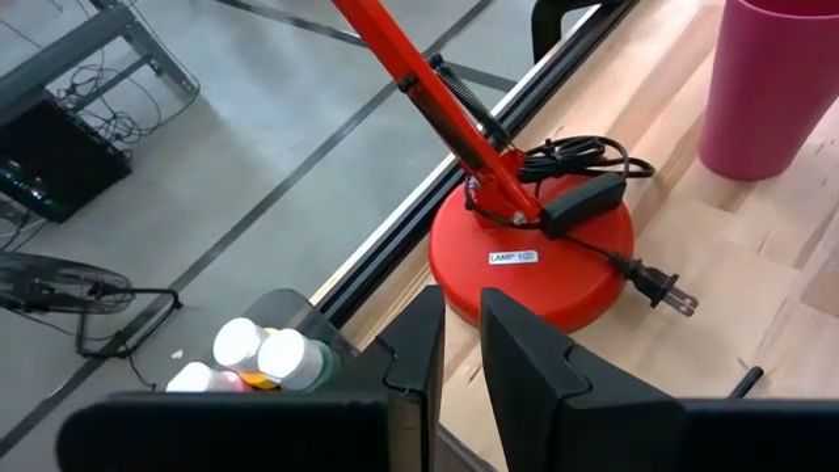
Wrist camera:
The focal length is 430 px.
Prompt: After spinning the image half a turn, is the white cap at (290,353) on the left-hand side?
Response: No.

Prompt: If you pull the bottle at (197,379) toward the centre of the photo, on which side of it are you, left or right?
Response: Right.

